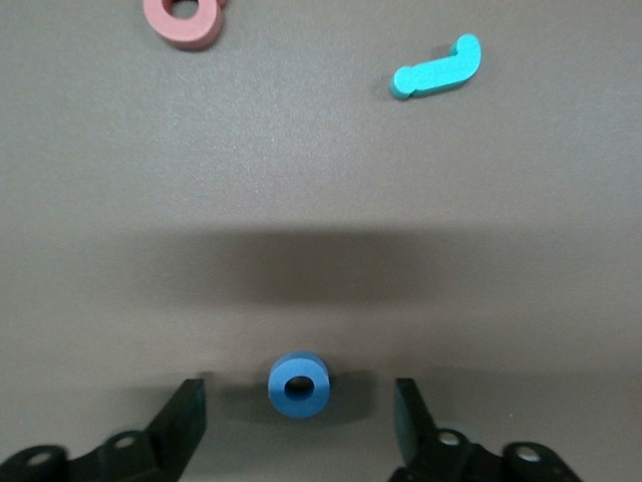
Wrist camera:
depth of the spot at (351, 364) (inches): 6.3
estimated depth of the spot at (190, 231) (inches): 5.8
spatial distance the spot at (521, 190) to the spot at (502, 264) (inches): 1.2
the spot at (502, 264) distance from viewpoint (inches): 6.2
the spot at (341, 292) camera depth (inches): 6.1
